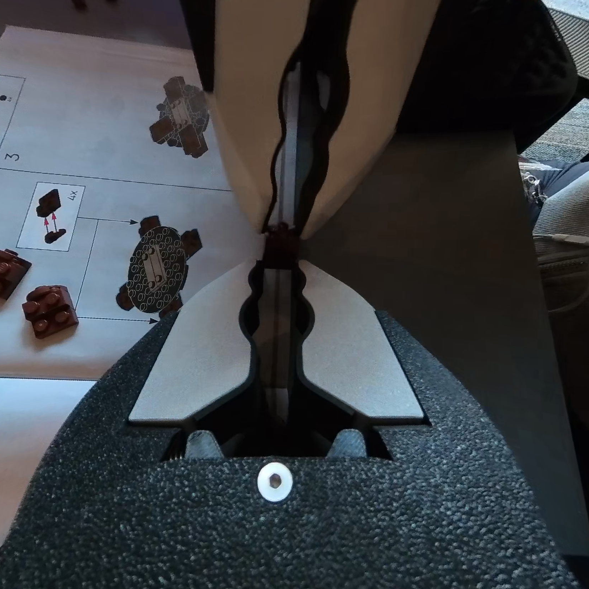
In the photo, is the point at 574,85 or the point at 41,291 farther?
the point at 574,85

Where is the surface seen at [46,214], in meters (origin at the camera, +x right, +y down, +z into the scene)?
(-0.124, -0.040, 0.134)

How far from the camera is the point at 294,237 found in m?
0.132

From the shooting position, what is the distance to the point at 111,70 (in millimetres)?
159

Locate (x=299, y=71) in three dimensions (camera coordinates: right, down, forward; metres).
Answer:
(0.003, -0.142, 0.178)

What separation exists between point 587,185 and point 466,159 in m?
0.129

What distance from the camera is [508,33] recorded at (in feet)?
0.622

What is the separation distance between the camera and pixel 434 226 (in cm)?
16.9

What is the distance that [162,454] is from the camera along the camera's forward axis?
5.7 centimetres

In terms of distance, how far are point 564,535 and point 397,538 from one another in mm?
156

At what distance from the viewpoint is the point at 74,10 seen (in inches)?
6.46

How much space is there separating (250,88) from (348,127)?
0.118 feet

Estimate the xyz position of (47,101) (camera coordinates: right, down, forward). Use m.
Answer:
(-0.138, -0.108, 0.147)

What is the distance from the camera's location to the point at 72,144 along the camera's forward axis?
0.144 meters

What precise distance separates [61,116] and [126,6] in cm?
9.3

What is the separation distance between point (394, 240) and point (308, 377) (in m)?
0.115

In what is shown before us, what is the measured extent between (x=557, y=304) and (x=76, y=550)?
0.938 ft

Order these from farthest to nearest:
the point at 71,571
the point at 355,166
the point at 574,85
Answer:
the point at 574,85 → the point at 355,166 → the point at 71,571

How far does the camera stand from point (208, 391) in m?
0.070

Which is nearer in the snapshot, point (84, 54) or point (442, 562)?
point (442, 562)

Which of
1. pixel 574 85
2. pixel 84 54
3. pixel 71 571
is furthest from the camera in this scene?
pixel 574 85

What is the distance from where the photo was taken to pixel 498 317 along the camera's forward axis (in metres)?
0.162

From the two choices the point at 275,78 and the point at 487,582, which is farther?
the point at 275,78
